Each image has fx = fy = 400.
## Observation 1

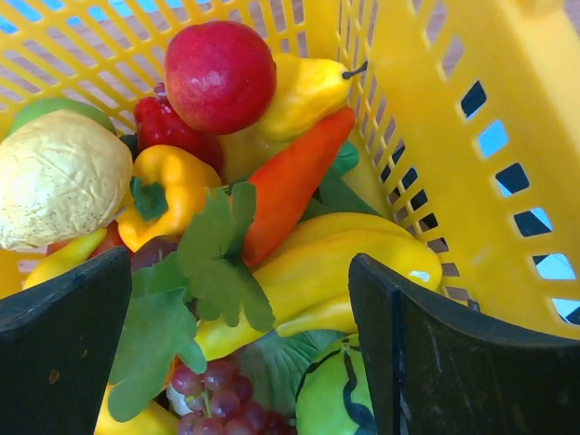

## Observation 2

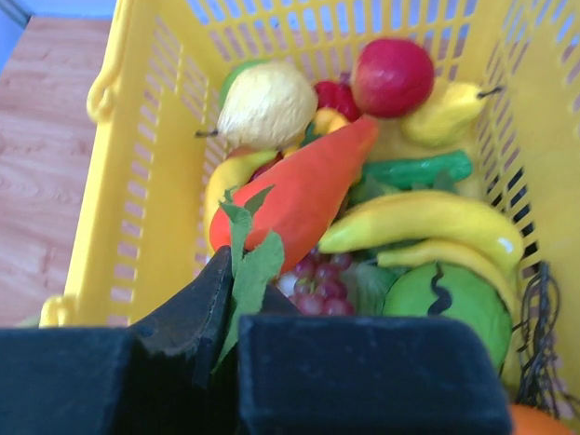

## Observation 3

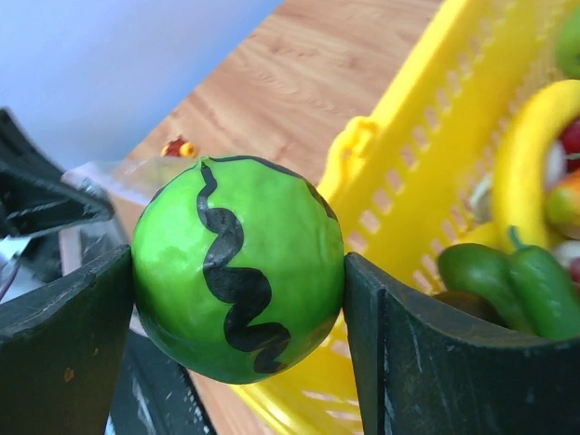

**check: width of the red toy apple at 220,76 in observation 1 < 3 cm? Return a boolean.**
False

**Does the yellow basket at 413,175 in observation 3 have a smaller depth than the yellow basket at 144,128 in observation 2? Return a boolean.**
True

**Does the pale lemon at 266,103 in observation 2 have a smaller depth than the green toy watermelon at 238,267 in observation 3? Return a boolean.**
False

